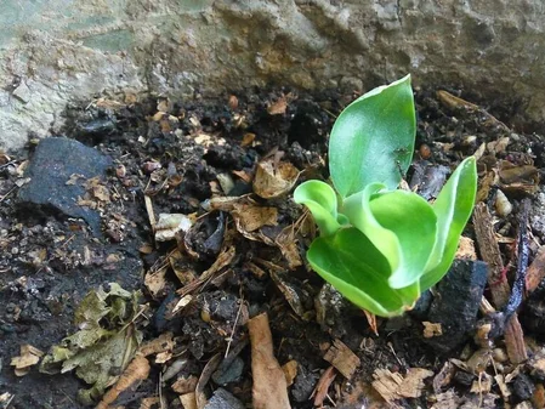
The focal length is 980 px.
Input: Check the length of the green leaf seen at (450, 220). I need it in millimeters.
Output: 52
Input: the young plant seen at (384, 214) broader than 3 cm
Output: yes
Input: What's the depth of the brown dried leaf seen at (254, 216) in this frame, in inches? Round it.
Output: 17
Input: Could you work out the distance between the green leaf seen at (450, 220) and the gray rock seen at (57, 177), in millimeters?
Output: 185
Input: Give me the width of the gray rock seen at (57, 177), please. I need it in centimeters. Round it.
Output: 4
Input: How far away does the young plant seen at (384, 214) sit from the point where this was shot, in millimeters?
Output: 380
